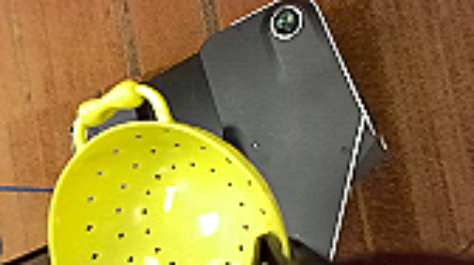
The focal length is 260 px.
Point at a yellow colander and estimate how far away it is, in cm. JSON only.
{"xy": [165, 201], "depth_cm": 15.7}
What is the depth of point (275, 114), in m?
0.43
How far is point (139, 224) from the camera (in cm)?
15.3
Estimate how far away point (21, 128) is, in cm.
115.0
